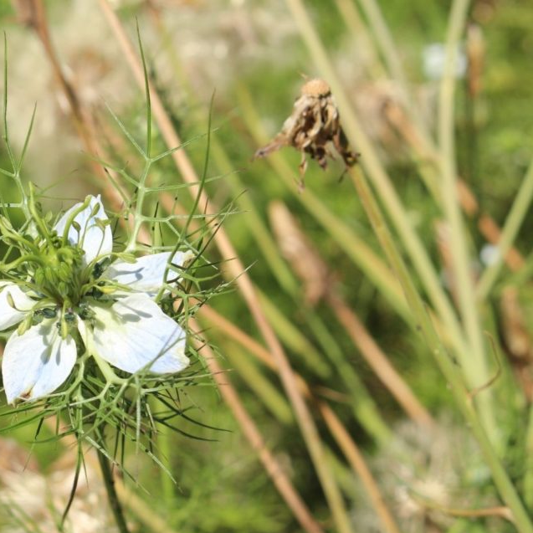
Q1. Taking depth into account, what's the distance between the nigella flower at (78, 308) and the dry brown stem at (340, 308)? Tell me briefly.
A1. Close to 14.9 cm.

Q2. I need to know: is the dried seed pod at (313, 129) nearer the camera than point (445, 453) is?
A2. Yep

Q3. Guess how far the white petal at (135, 335) is from the lens. Tell me briefly.
A3. Roughly 21.4 cm.

Q4. Looking at this photo, what's the depth of the dry brown stem at (340, 308)? Answer in a sentence.
A4. That's 35.4 cm.

Q5. Of the two, point (43, 154) and the nigella flower at (78, 308), which is closest to the camera? Answer in a sentence.
A5. It's the nigella flower at (78, 308).

Q6. How far back from the lens is point (117, 315)? Answer in a sentence.
A6. I'd estimate 21.7 cm.

Q7. Determine the distance from the dried seed pod at (313, 129) to point (117, 315). Tell me briefly.
A7. Roughly 5.1 cm.

